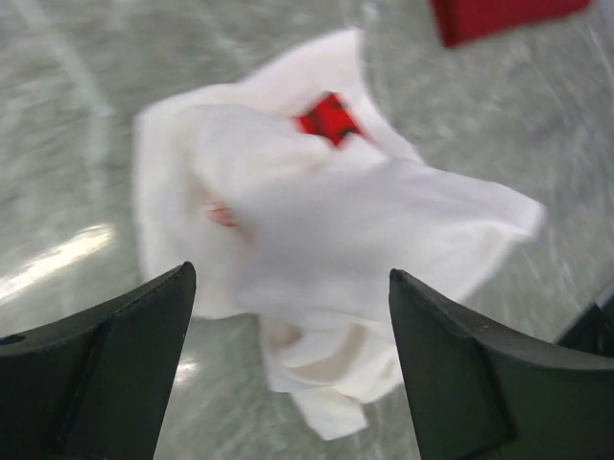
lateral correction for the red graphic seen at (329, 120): right
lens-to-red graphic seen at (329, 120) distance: 263 mm
